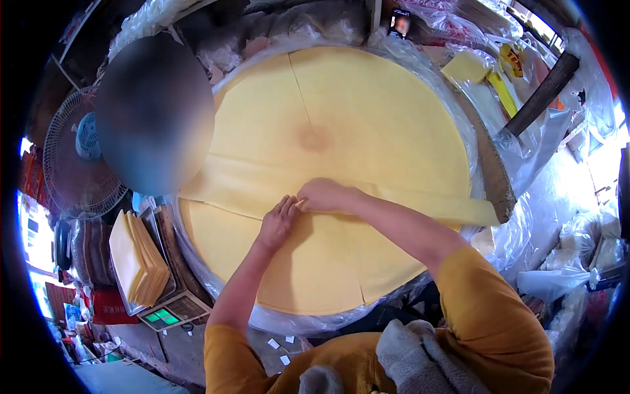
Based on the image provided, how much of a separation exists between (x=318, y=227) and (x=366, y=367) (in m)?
0.323

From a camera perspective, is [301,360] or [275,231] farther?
[275,231]

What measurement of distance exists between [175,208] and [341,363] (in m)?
0.541

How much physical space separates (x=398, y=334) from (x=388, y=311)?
0.234 metres

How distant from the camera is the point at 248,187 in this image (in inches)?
19.24

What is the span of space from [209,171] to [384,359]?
581 mm

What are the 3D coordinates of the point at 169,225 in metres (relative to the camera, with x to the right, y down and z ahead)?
(-0.411, 0.084, 0.402)

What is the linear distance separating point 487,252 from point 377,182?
2.008 feet

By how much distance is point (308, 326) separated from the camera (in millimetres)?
381

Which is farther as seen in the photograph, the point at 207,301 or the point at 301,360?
the point at 207,301

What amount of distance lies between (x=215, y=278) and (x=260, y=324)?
0.538 feet

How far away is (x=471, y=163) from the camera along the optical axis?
1.505 feet

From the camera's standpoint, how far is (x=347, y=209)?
0.362 meters

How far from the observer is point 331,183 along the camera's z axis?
396mm

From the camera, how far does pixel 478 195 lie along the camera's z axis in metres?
0.442

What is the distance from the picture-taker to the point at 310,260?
0.443 m

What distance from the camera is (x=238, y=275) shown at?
0.343m

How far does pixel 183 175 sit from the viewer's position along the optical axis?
1.599 feet

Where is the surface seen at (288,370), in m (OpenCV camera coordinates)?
(-0.061, 0.281, 0.223)

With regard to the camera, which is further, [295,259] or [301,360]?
[295,259]

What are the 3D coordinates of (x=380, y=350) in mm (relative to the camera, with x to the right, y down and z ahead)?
(66, 197, 190)
